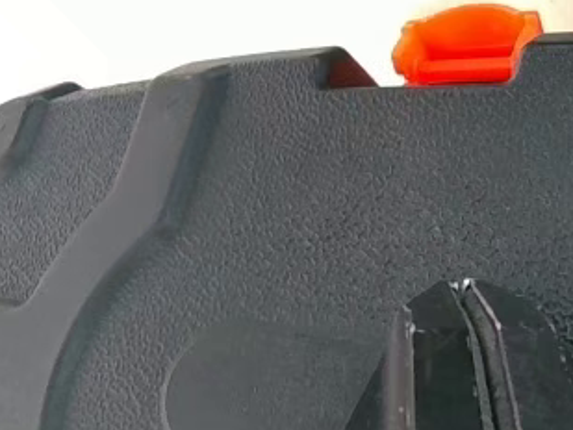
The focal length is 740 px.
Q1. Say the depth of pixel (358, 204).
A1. Somewhere near 5 inches.

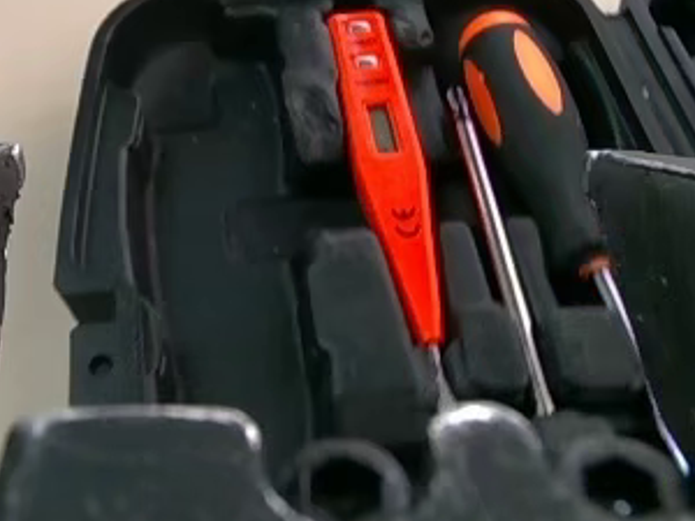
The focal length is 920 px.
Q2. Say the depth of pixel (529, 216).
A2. Somewhere near 9 inches.

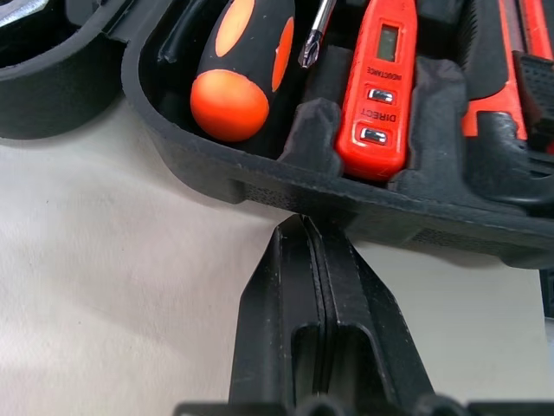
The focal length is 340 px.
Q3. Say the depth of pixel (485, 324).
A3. Somewhere near 4 inches.

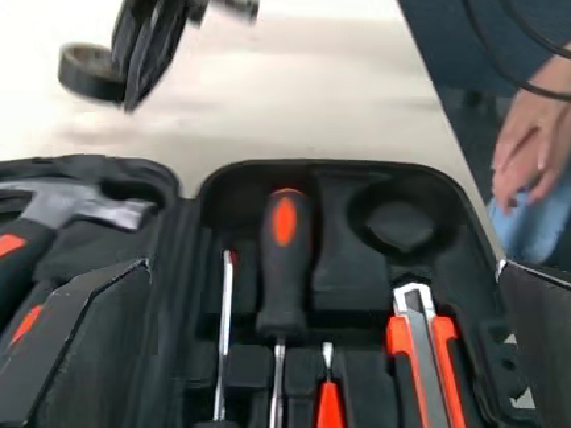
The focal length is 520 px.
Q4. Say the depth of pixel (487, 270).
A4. Somewhere near 9 inches.

